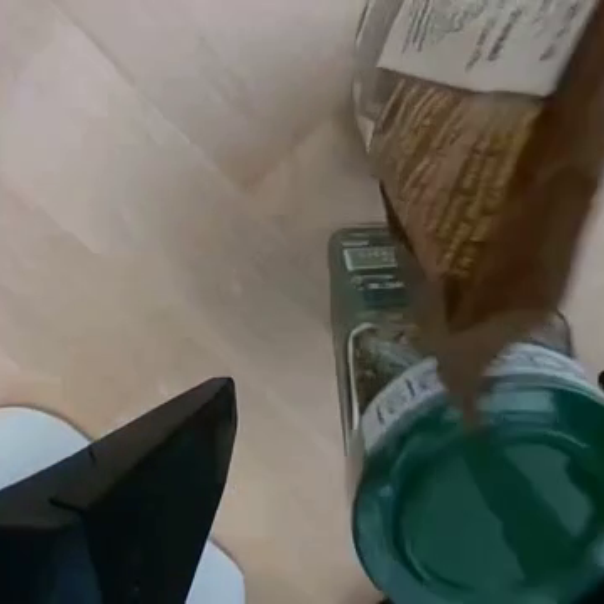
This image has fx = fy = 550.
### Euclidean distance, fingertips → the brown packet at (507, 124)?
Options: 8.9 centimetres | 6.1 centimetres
6.1 centimetres

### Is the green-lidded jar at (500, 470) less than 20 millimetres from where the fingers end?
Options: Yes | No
No

